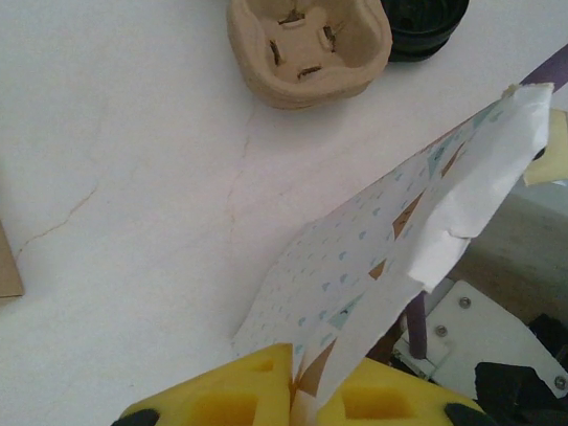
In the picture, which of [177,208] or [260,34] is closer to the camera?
[260,34]

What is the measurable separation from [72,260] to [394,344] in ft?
0.791

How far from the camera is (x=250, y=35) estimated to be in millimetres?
275

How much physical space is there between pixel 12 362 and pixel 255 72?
0.268m

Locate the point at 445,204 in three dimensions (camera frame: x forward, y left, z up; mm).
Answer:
(71, -28, 1)

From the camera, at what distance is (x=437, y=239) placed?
70 mm

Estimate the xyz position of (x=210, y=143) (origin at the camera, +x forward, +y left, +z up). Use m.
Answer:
(0.335, 0.059, 0.056)

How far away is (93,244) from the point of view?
12.38 inches

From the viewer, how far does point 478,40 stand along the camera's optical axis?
37.8 centimetres

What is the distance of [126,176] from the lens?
0.324m

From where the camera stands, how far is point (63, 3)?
1.104 ft

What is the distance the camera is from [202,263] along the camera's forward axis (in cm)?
32.2

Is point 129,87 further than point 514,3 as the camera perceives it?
No

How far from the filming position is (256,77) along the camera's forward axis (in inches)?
10.87

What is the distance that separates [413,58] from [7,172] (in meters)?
0.333

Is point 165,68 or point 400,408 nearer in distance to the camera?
point 400,408

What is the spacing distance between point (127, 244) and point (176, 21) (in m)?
0.190

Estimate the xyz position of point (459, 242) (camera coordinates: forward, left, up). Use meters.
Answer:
(0.071, -0.031, -0.005)

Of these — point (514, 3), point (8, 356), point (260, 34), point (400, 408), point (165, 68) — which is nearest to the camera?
point (400, 408)

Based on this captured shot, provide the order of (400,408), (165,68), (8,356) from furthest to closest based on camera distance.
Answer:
(165,68)
(8,356)
(400,408)

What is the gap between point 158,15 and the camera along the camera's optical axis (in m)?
0.345

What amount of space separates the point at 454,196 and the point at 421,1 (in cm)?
33.4

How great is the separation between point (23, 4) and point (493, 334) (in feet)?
1.340
